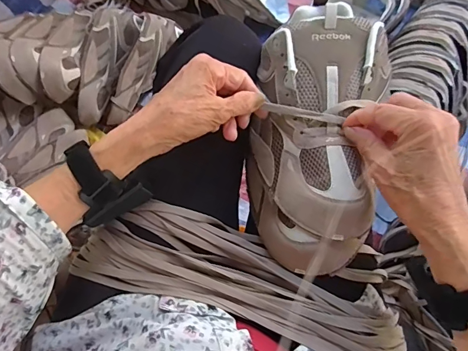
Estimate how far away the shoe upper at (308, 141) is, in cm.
39.1
